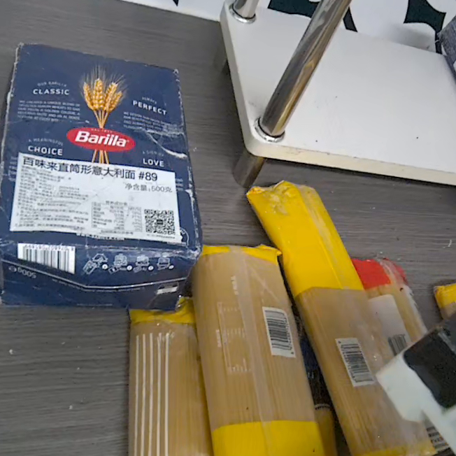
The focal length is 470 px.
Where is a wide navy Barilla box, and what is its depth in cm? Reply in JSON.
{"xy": [91, 224], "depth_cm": 32.4}
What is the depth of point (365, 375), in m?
0.370
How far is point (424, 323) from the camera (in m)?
0.481
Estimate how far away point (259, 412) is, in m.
0.324
